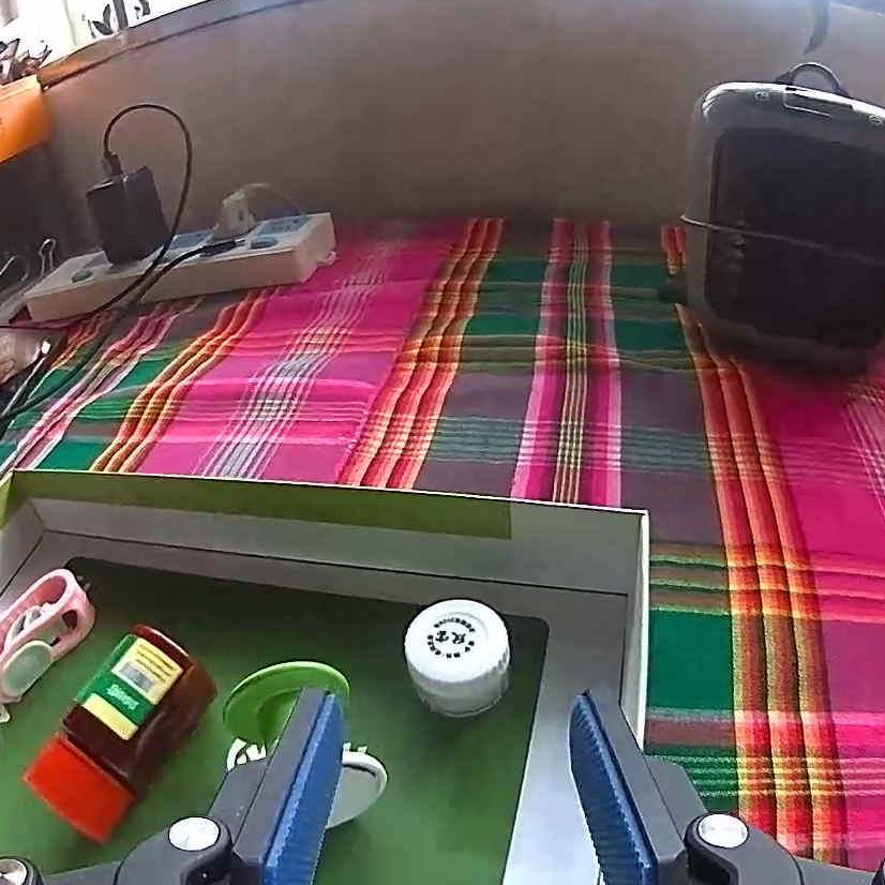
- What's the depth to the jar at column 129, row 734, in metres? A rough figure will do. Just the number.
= 0.15
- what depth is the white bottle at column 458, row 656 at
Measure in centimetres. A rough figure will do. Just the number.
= 17
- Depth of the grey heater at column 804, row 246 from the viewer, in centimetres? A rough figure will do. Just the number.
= 25
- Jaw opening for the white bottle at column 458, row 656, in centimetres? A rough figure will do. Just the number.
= 3
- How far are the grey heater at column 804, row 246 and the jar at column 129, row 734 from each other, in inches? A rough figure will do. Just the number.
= 13
